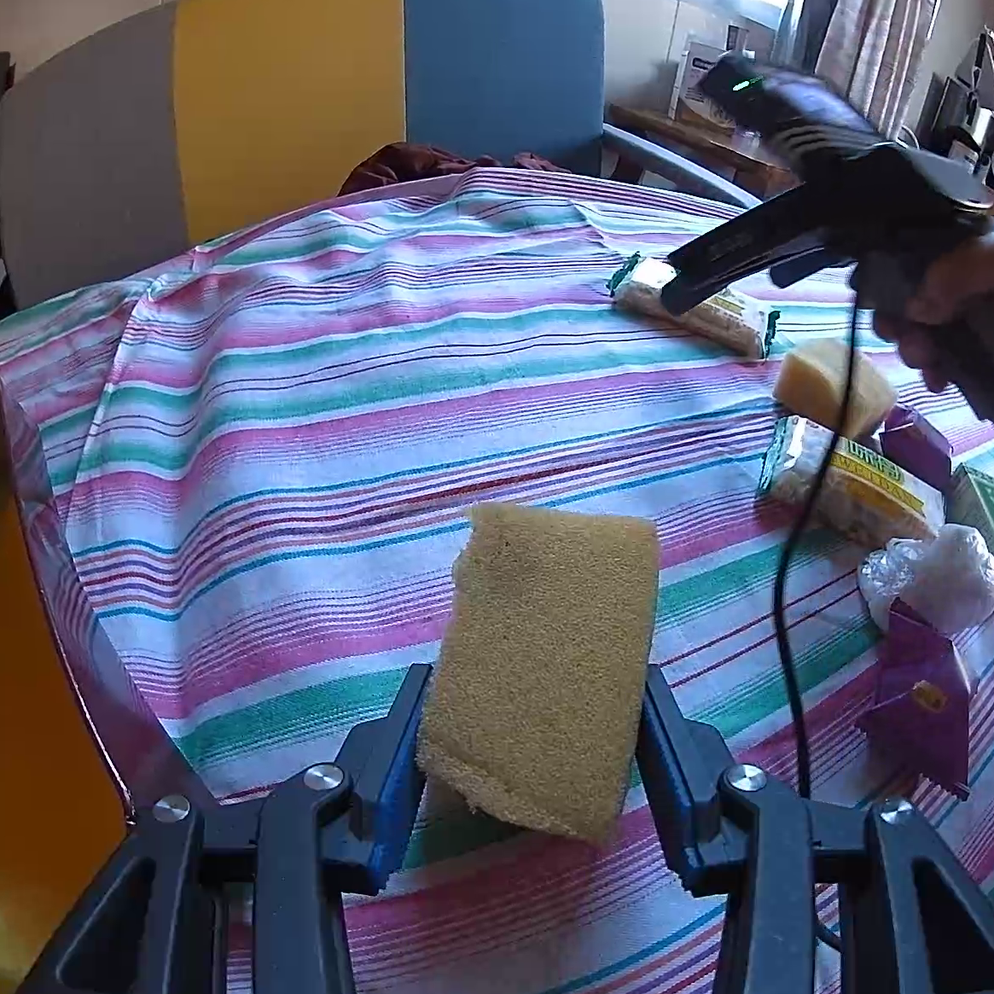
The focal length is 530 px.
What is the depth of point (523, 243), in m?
0.338
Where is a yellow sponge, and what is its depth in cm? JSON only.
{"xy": [532, 706], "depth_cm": 9.5}
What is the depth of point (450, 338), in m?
0.255
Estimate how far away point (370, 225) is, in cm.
33.1
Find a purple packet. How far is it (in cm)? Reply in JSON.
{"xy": [911, 440], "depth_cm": 22.3}
